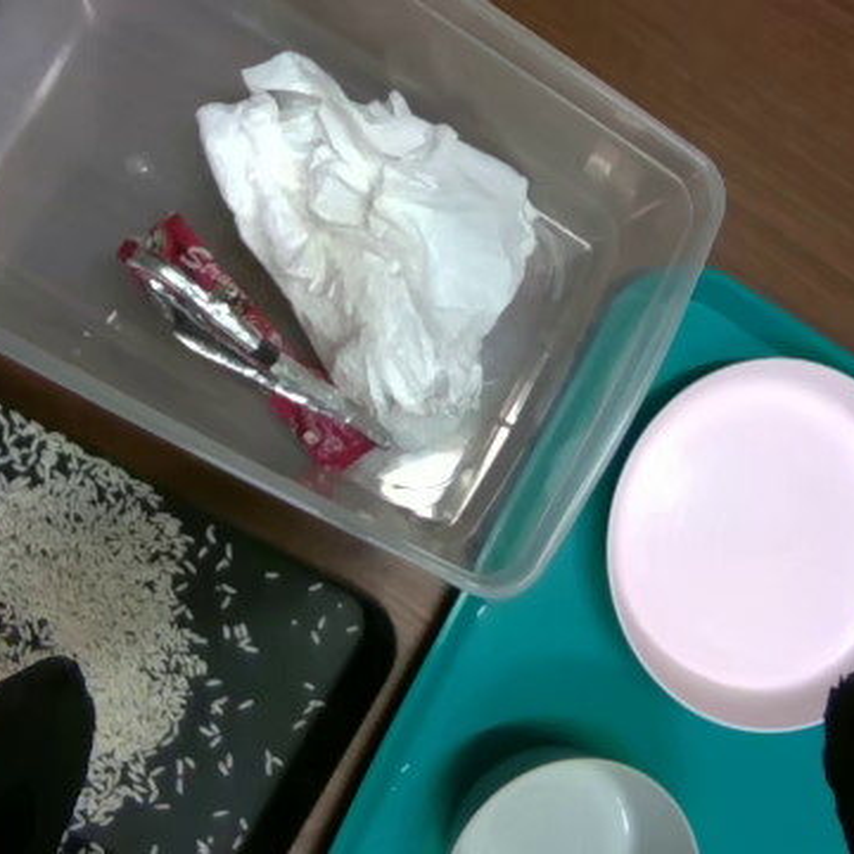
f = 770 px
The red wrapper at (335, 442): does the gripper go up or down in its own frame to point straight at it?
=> down
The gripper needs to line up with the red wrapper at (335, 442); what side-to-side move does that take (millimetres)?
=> left by 57
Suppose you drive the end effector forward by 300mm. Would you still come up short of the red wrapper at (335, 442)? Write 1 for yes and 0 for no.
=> 0
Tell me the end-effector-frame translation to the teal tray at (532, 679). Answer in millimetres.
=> right by 34, then down by 204, then forward by 214
